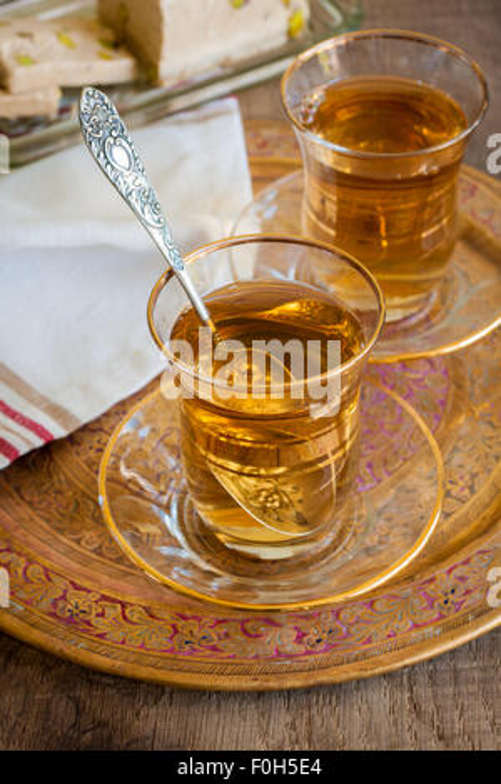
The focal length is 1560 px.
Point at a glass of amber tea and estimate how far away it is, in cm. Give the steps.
Pixel: (269, 389)
Opposite edges: (263, 236), (276, 556)
Size in the image = √((276 - 263)² + (556 - 236)²) = 320 px
Physical size ≈ 9.0 cm
Depth = focal length × physical size / size in the image = 1560 × 9.0 / 320 = 43.9 cm
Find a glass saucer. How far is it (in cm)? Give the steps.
Pixel: (249, 577)
Opposite edges: (106, 517), (440, 507)
Size in the image = √((440 - 106)² + (517 - 507)²) = 334 px
Physical size ≈ 10.0 cm
Depth = focal length × physical size / size in the image = 1560 × 10.0 / 334 = 46.7 cm
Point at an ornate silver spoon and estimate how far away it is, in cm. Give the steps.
Pixel: (132, 182)
Opposite edges: (82, 90), (212, 331)
Size in the image = √((212 - 82)² + (331 - 90)²) = 274 px
Physical size ≈ 7.7 cm
Depth = focal length × physical size / size in the image = 1560 × 7.7 / 274 = 43.8 cm
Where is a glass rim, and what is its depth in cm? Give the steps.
Pixel: (256, 242)
Opposite edges: (147, 306), (384, 304)
Size in the image = √((384 - 147)² + (306 - 304)²) = 237 px
Physical size ≈ 6.8 cm
Depth = focal length × physical size / size in the image = 1560 × 6.8 / 237 = 44.8 cm
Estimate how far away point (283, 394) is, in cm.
40.2
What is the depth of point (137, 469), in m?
0.481
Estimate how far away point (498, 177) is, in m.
0.607
